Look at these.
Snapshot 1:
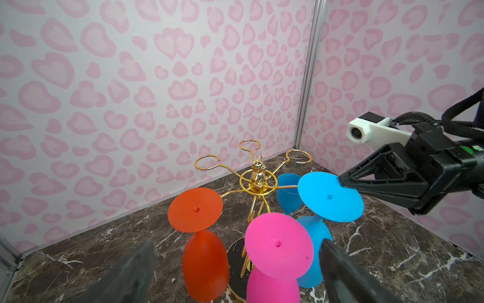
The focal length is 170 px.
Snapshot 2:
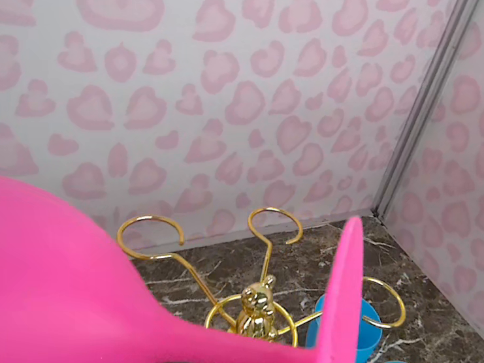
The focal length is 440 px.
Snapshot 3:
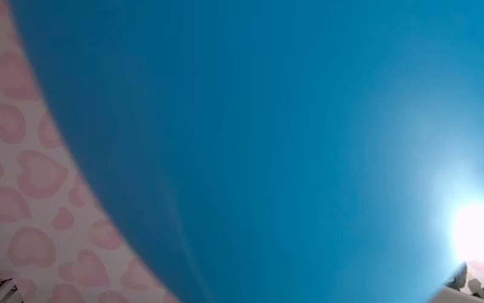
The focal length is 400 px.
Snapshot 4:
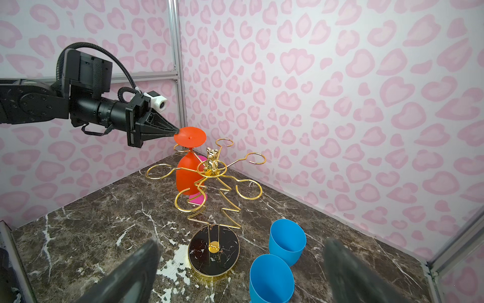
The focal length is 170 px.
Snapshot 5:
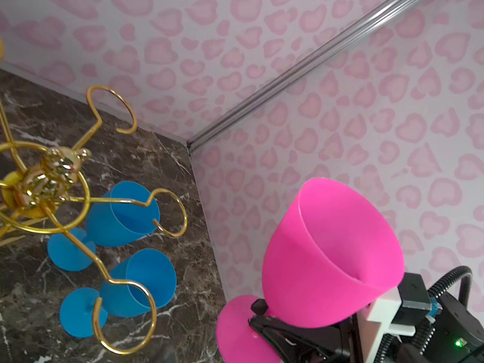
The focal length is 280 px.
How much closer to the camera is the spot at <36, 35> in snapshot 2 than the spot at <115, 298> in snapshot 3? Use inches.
6.2 inches

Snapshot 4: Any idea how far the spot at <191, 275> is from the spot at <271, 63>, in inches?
approximately 27.7 inches

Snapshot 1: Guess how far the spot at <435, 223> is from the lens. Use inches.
approximately 22.9 inches

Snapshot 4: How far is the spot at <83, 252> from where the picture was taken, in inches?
approximately 19.4 inches

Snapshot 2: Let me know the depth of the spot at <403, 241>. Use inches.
approximately 39.1 inches

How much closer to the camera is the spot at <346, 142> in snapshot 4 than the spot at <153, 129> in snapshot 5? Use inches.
10.2 inches

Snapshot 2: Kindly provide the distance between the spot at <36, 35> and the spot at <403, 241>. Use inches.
approximately 31.8 inches

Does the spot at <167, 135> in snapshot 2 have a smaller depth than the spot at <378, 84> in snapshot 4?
no

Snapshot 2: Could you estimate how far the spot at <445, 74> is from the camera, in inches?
approximately 33.2 inches

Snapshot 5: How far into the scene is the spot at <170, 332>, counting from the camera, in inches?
approximately 23.5 inches

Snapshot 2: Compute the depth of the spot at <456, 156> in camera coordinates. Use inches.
approximately 33.4 inches

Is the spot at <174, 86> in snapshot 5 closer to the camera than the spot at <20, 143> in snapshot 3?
no

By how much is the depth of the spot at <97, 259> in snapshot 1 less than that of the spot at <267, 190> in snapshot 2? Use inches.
14.4 inches

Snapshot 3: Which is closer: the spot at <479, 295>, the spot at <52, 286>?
the spot at <479, 295>

